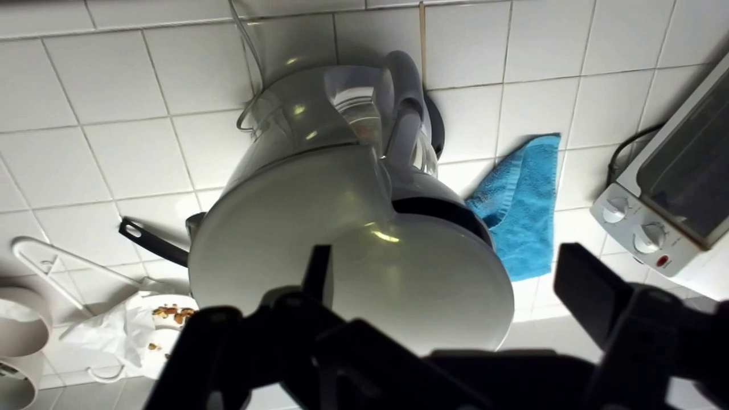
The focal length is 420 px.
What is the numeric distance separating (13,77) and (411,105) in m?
0.477

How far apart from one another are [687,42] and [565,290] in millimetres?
622

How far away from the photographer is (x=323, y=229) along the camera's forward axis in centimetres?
26.7

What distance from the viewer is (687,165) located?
57.6cm

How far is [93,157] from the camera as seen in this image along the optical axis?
556 mm

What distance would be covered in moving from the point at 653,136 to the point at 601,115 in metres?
0.103

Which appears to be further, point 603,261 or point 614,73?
point 603,261

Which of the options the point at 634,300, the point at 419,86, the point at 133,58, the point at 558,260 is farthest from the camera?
the point at 133,58

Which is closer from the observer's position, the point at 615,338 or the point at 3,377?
the point at 615,338

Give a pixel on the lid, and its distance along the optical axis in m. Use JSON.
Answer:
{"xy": [364, 257], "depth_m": 0.270}

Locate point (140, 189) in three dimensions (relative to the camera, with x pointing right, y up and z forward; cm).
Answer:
(-31.8, 2.6, 58.7)

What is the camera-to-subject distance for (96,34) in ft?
1.585

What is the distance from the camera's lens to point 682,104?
625 mm

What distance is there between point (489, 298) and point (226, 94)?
0.416m

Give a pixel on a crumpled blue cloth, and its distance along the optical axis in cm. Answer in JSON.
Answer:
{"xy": [518, 211], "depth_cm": 67.5}

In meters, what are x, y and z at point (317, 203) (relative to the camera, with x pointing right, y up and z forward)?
(-0.031, 0.003, 0.264)

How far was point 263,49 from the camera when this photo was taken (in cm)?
51.2

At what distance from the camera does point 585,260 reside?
0.140 metres

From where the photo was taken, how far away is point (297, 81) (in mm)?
494
